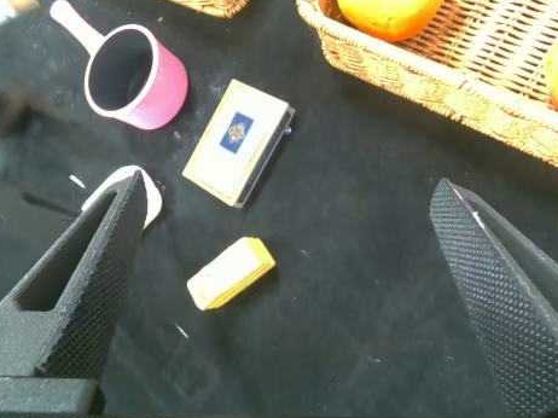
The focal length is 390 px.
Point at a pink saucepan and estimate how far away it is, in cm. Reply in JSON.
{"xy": [134, 73], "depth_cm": 41.2}
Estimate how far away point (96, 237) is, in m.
0.10
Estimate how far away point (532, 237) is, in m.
0.26
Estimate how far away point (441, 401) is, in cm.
26.1
